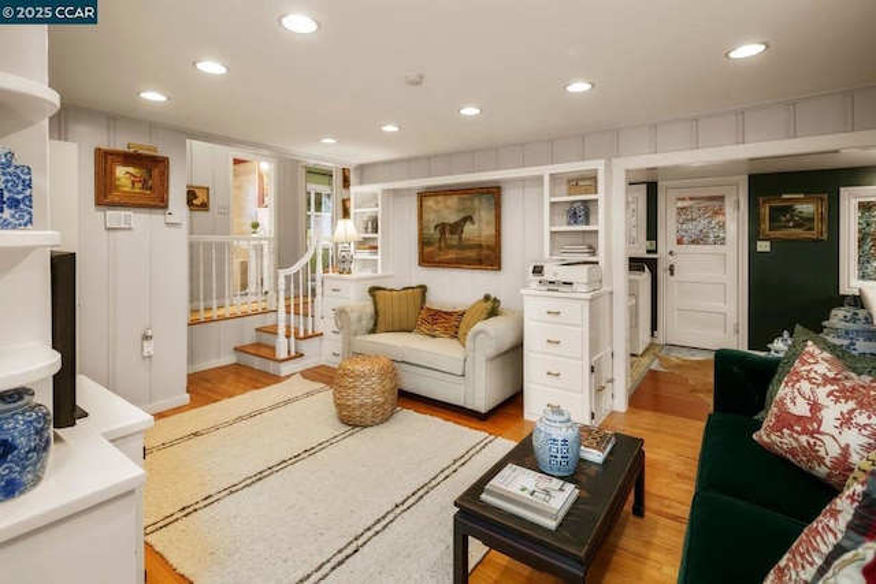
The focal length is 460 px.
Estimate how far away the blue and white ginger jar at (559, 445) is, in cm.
175.3
